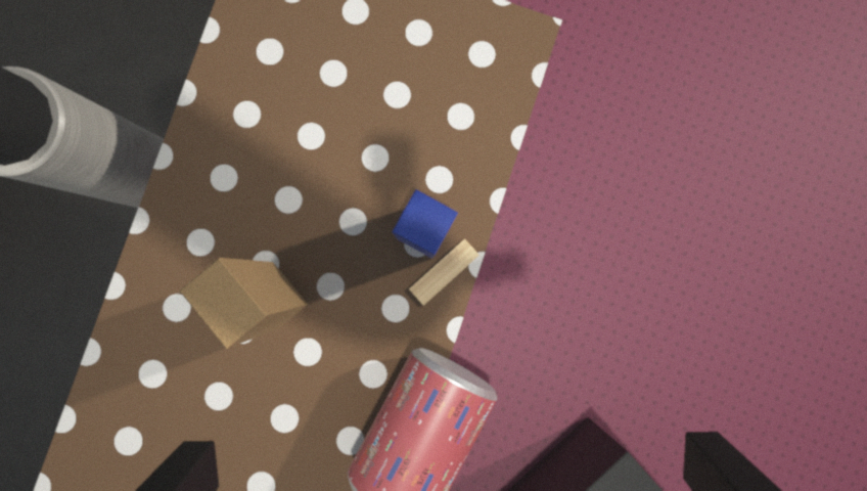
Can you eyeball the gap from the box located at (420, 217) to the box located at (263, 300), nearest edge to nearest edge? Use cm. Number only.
9.2
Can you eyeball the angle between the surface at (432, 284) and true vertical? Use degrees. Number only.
90
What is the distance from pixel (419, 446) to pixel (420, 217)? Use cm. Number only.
15.9
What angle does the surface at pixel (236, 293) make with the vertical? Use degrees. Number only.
90
